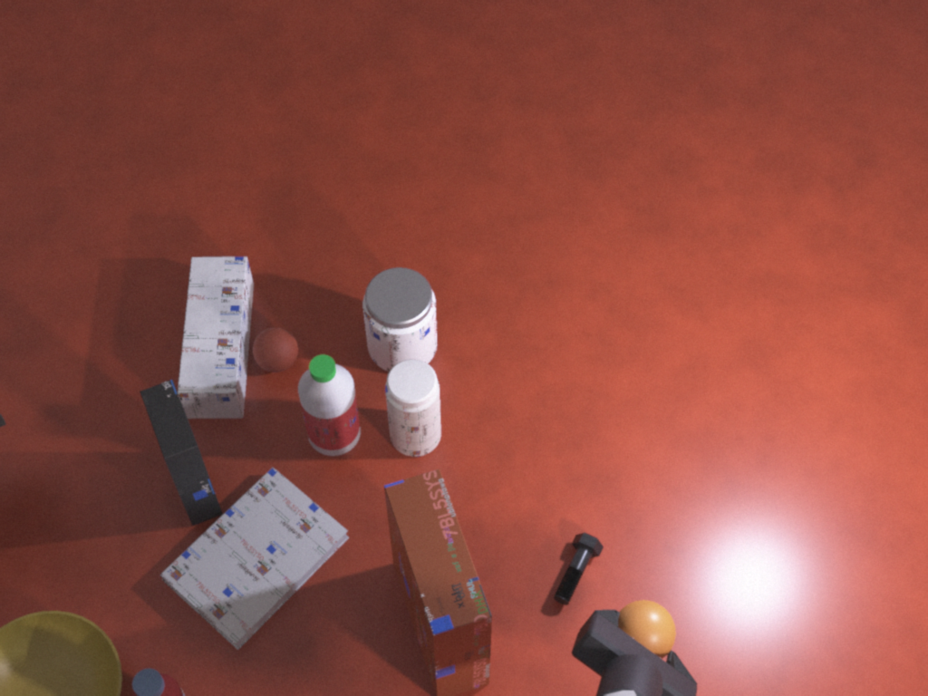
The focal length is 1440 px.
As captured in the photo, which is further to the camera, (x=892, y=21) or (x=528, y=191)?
(x=892, y=21)

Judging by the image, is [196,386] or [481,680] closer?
[481,680]

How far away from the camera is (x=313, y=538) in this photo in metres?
1.696

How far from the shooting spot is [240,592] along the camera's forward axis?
1.663 m

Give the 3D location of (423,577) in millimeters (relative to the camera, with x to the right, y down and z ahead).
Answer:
(-41, 232, 1455)

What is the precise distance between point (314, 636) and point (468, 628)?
28.4 centimetres

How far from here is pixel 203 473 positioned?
1629 mm

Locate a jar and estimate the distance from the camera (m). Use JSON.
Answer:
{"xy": [400, 317], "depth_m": 1.729}

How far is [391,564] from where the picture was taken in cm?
170.2

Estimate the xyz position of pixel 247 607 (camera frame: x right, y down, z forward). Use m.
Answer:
(-0.248, 0.298, 1.653)

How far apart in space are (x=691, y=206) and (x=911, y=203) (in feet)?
0.987

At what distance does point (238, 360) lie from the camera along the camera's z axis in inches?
69.58

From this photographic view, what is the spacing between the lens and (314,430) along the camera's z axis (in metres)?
1.727

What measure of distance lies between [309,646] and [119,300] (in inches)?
21.42

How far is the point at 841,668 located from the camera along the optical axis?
163.7 centimetres

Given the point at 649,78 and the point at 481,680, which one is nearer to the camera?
the point at 481,680

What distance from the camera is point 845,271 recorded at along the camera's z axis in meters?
1.908

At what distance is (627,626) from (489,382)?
1.410 ft
